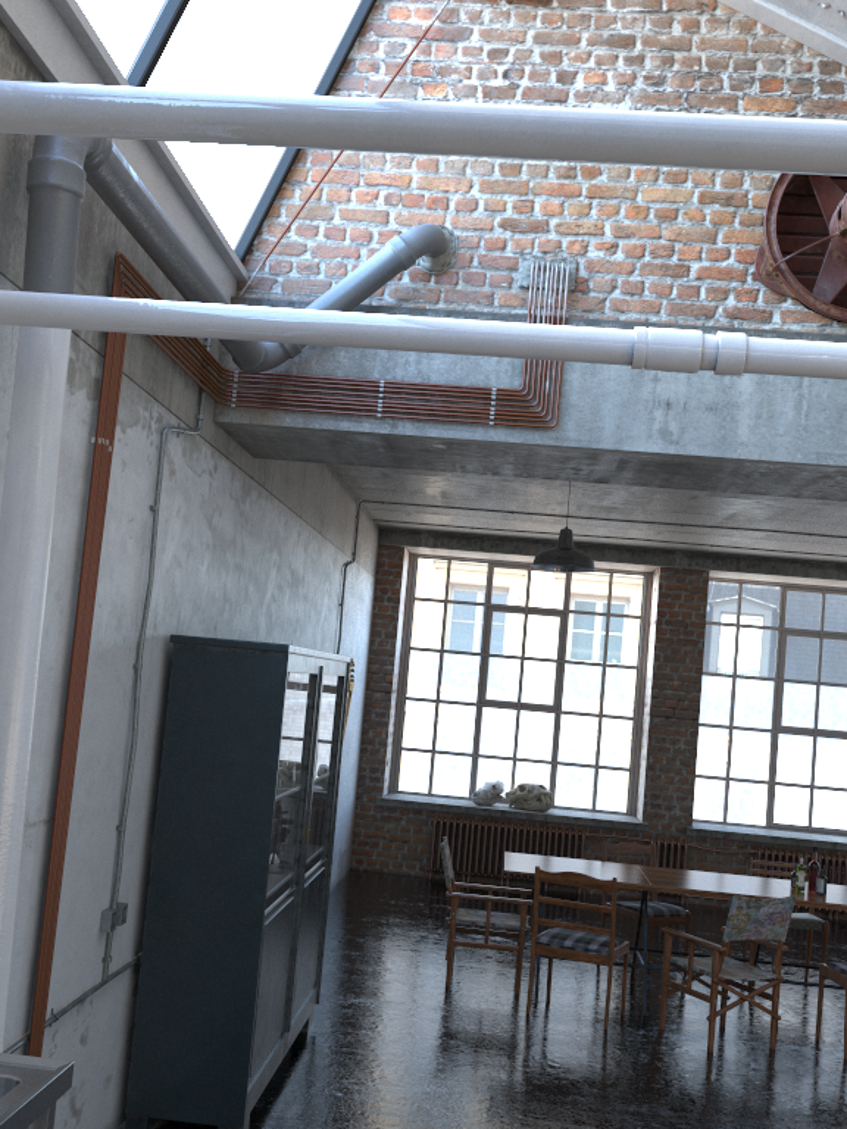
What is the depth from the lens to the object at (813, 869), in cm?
961.8
